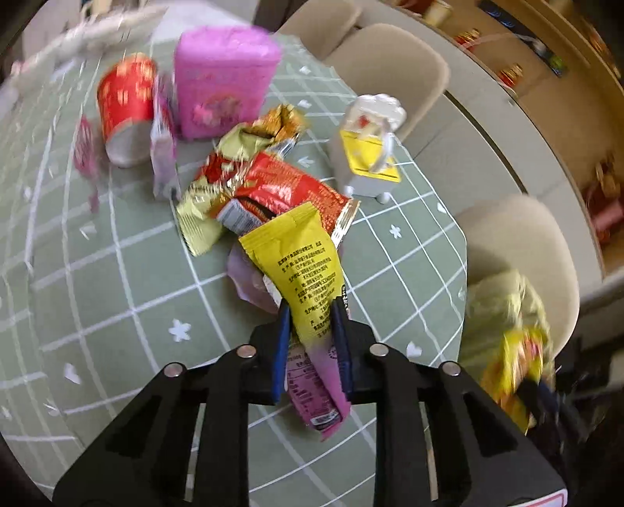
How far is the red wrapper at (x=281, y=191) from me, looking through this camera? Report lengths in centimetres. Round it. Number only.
14

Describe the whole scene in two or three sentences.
A black two-fingered gripper reaches over a table covered with a green cloth patterned with white lines and stars, holding a yellow and pink wrapper. Shiny wrappers, a red cup, a pink container and a small white and yellow item sit on the table. Beige chairs and a wooden shelf area are in the background.

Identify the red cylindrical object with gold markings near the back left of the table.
It is a red paper cup with a gold pattern.

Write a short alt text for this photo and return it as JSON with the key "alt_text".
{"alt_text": "A black gripper holding a yellow and pink wrapper above a table with a green checked cloth, with more wrappers, a red cup and a pink container nearby."}

